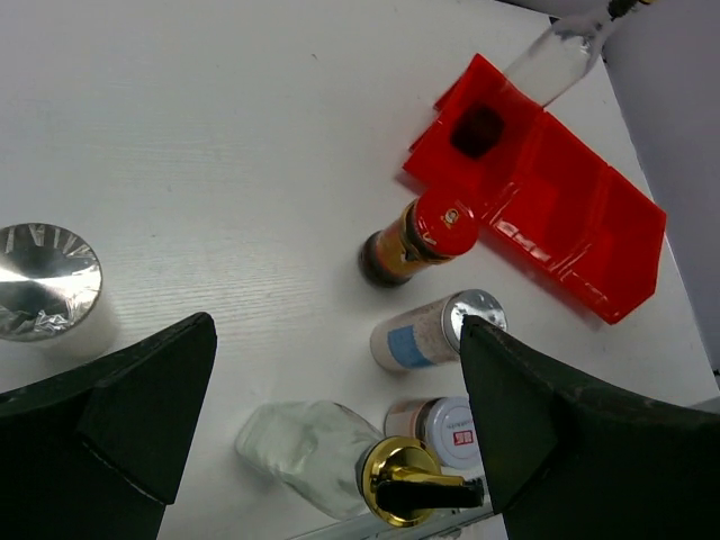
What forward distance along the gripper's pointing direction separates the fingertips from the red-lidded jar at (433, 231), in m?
It's 0.19 m.
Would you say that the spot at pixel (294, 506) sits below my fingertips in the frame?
Yes.
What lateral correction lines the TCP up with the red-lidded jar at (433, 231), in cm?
Looks like 7 cm to the right.
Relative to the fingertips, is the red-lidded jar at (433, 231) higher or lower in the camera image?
In the camera image, the red-lidded jar at (433, 231) appears higher than the fingertips.
